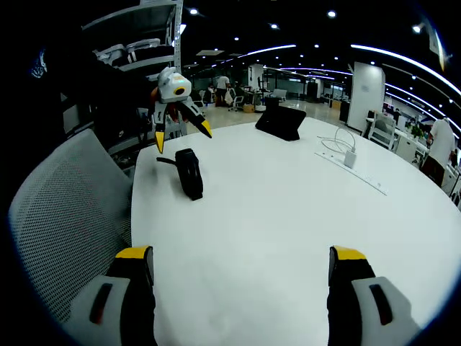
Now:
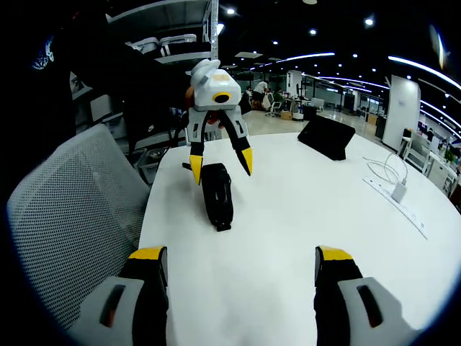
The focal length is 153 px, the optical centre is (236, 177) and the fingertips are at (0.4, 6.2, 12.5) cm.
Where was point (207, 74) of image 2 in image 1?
[169, 77]
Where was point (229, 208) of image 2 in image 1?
[199, 182]
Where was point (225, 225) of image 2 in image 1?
[197, 195]
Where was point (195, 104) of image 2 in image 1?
[161, 98]
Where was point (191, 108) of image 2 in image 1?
[157, 101]
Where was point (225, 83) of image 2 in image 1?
[182, 81]
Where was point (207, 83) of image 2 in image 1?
[169, 82]
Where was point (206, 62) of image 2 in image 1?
[168, 68]
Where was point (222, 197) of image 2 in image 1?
[193, 172]
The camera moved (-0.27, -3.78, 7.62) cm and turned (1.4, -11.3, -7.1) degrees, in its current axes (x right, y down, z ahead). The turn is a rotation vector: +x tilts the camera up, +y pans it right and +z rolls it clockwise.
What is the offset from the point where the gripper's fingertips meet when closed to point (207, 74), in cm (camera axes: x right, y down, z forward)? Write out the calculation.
Same point in image 1: (169, 77)
Lens distortion: too large to triangulate
Depth by eye ≈ 18.9 cm
Right of the camera ≈ -4.3 cm
Down from the camera ≈ -15.3 cm
From the fingertips = (right, down, depth) - fingertips = (-4.3, -15.3, 18.9) - (0.4, 6.2, 12.5) = (-4.7, -21.5, 6.4) cm
Is that point where the fingertips would close? no
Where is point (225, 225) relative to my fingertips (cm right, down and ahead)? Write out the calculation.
Same point in image 1: (197, 195)
Lens distortion: small
With the camera's turn undone = (197, 195) rotated by (-1.4, 11.3, 7.1) degrees = (226, 195)
Parallax in y = 195 - 225 = -30 px
Pixels from centre = 195 - 177 = 18 px
Depth = (focal length · move down - pixels from centre · move ahead) / parallax = (153 · (-3.78) - 18 · 7.62) / (-30) = (-578.34 - 137.16) / (-30) = -715.5 / (-30) = 23.9 cm
Right of the camera ≈ -1.7 cm
Down from the camera ≈ 7.8 cm
From the fingertips = (right, down, depth) - fingertips = (-1.7, 7.8, 23.9) - (0.4, 6.2, 12.5) = (-2.1, 1.6, 11.4) cm
Is that point where the fingertips would close? no
